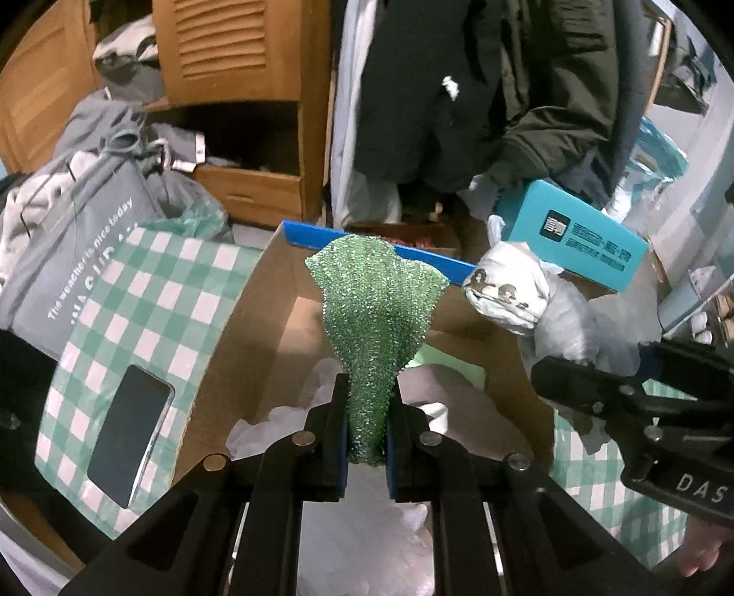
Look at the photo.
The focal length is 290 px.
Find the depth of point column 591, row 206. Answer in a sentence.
Point column 591, row 206 has a depth from the camera of 37.9 cm.

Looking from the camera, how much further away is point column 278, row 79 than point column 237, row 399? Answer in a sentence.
The camera's distance to point column 278, row 79 is greater than its distance to point column 237, row 399 by 23.3 cm.

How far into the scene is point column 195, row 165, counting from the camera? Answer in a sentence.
Seen from the camera, point column 195, row 165 lies at a depth of 65.7 cm.

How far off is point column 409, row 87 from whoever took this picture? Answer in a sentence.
In camera coordinates, point column 409, row 87 has a depth of 36.0 cm.

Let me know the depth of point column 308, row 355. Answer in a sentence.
The distance between the lens and point column 308, row 355 is 28.1 cm.

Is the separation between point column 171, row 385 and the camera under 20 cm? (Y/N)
N.

